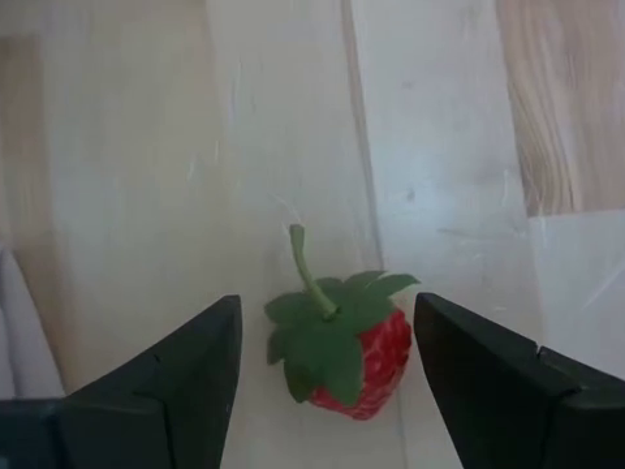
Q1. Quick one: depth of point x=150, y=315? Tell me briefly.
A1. Maybe 11.9 centimetres.

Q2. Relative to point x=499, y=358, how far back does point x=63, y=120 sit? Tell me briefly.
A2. About 5.1 centimetres further away.

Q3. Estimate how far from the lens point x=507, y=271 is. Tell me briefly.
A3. 12.6 centimetres or so.

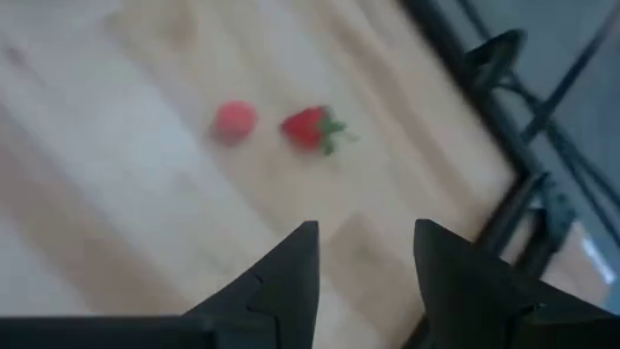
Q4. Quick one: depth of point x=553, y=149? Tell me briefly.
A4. Maybe 187.1 centimetres.

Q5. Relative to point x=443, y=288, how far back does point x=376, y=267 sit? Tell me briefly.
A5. About 22.8 centimetres further away.

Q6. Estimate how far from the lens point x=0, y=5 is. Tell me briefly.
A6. 23.4 centimetres or so.

